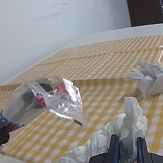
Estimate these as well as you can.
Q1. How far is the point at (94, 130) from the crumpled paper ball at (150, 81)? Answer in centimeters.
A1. I'd say 13.0 centimeters.

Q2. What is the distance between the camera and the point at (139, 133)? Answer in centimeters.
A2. 12.0 centimeters, roughly.

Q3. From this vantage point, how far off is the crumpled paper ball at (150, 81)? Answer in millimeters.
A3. The depth is 320 millimeters.

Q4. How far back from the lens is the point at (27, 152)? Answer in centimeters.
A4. About 28.4 centimeters from the camera.

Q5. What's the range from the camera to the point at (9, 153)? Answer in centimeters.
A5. The camera is 29.7 centimeters from the point at (9, 153).

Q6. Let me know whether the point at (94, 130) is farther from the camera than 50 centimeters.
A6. nope

